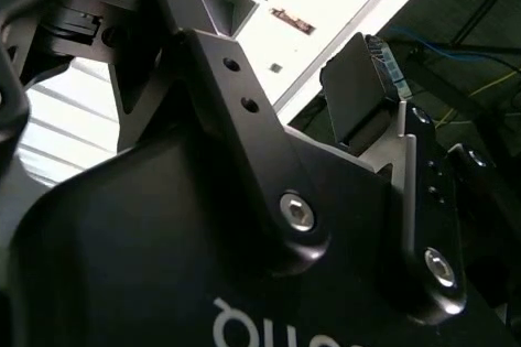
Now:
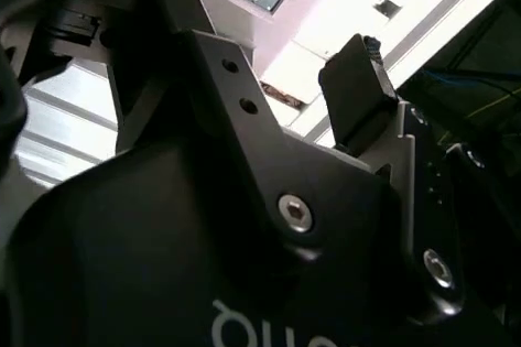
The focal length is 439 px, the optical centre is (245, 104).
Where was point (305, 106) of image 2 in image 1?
[314, 30]
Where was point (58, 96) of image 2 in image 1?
hidden
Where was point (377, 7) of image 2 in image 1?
out of view
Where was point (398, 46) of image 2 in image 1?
out of view
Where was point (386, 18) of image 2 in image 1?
out of view
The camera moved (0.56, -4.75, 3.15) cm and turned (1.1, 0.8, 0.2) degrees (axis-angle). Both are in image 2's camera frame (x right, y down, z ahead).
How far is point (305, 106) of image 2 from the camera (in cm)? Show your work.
Same point in image 1: (314, 30)
Lens distortion: small
Corrected for the turn = (314, 30) rotated by (-1.1, -0.8, -0.2) degrees = (307, 39)
Shift in y = 39 - 106 = -67 px
Pixels from centre = 39 - 104 = -65 px
Depth = (focal length * move down - pixels from centre * move ahead) / shift = (439 * (-4.75) - (-65) * 3.15) / (-67) = (-2085.25 - (-204.75)) / (-67) = -1880.5 / (-67) = 28.1 cm
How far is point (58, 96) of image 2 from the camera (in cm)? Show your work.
Same point in image 1: hidden, so can't triangulate
Depth ≈ 27.0 cm
